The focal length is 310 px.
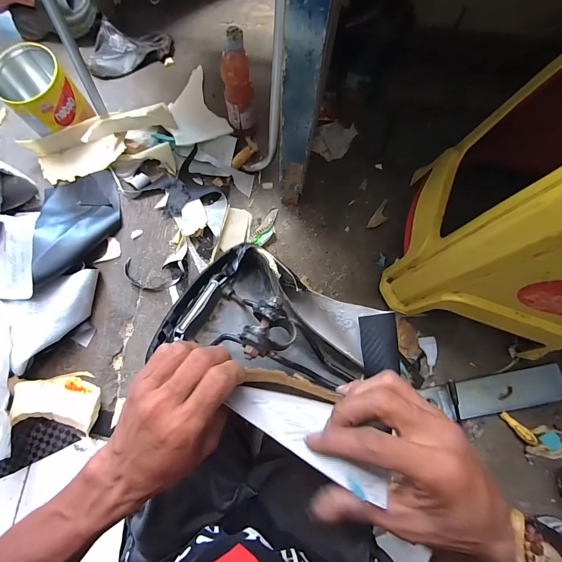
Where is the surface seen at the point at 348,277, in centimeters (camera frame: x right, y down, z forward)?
(15.0, -0.4, 72.7)

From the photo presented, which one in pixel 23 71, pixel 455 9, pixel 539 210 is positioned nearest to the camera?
pixel 539 210

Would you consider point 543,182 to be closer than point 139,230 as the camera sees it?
Yes

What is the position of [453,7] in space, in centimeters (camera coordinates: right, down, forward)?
(38.1, -61.2, 76.5)

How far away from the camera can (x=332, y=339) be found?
321 millimetres

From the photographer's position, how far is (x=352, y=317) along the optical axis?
0.297 m

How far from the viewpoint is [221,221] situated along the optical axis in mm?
725

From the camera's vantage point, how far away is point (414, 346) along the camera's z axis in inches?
27.34

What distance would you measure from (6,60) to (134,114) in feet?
0.888

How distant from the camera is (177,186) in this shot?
0.737 metres

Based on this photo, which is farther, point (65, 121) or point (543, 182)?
point (65, 121)

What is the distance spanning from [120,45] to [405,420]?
1.090m

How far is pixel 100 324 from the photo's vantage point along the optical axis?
676 mm

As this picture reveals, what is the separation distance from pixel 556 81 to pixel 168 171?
0.716 metres

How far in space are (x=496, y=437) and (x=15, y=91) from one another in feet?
4.282

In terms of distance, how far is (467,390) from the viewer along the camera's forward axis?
2.232ft

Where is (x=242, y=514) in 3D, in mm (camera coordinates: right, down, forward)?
(-54, 319, 393)

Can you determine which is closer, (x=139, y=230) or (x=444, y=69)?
(x=139, y=230)

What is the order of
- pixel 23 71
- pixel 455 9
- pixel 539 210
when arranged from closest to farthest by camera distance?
pixel 539 210 → pixel 23 71 → pixel 455 9

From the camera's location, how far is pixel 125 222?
0.737 m

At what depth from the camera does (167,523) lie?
0.349 metres

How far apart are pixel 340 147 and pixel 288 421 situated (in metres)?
0.711

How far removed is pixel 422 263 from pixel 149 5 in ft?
3.202
